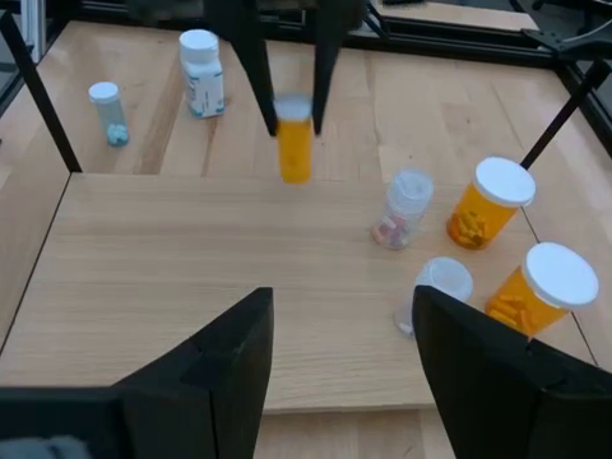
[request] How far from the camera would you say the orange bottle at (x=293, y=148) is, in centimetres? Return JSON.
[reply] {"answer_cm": 27.3}
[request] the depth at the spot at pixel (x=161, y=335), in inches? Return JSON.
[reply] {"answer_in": 10.7}
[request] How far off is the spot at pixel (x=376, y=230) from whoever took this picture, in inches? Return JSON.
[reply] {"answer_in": 13.4}
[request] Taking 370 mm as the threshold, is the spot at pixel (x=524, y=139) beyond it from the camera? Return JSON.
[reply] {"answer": true}
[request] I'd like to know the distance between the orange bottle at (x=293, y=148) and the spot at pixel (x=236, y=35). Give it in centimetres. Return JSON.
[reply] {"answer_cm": 7.6}
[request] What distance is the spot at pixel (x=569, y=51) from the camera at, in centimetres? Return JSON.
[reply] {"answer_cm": 61.8}
